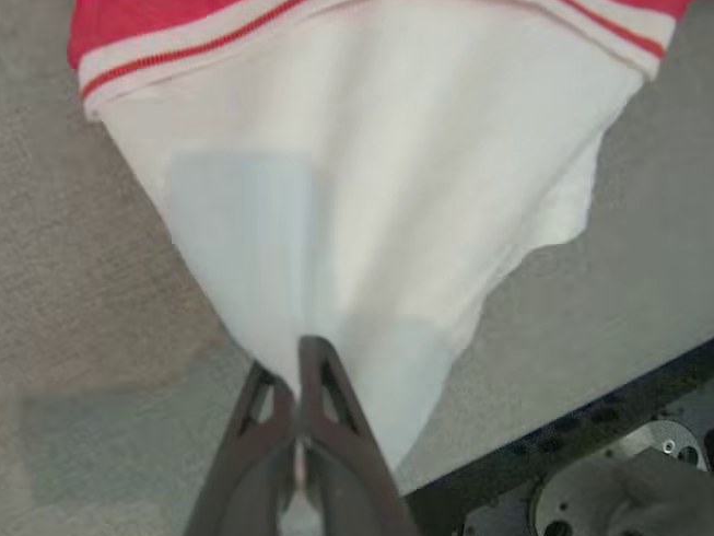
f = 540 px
the surface at [663, 341] z-depth ... 25.8 cm
the surface at [701, 512] to the surface at [663, 341] dist ... 25.6 cm
the surface at [701, 239] distance from the surface at [174, 56] ... 23.3 cm
the surface at [149, 265] distance to camera ... 18.6 cm
sensor-to-surface at [174, 56] distance ... 14.8 cm
distance camera to the surface at [701, 512] ... 42.3 cm
the surface at [702, 478] depth estimate ... 45.3 cm
